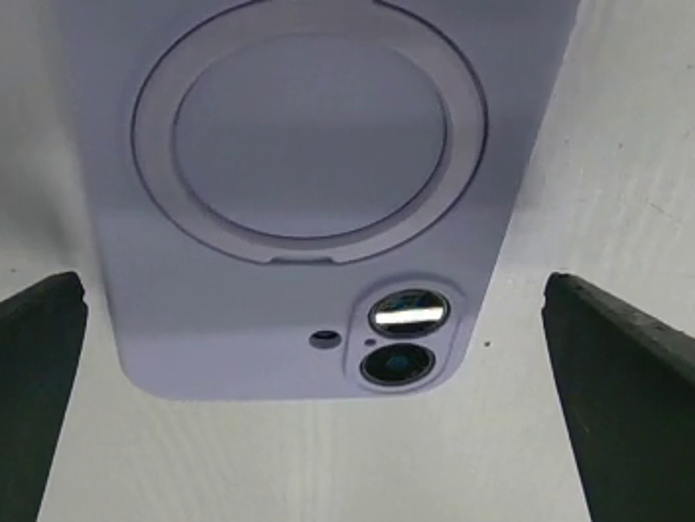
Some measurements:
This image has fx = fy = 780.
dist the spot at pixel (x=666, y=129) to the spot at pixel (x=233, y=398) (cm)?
Approx. 10.7 cm
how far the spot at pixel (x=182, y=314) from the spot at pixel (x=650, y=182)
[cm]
Approx. 9.4 cm
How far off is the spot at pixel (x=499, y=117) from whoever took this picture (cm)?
Approx. 12.3 cm
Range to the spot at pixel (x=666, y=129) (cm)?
Approx. 13.8 cm
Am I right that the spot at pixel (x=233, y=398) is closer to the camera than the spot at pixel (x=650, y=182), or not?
No
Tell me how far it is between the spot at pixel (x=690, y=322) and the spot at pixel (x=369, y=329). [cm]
Approx. 7.9 cm
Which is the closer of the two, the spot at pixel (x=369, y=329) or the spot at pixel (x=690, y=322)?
The spot at pixel (x=369, y=329)
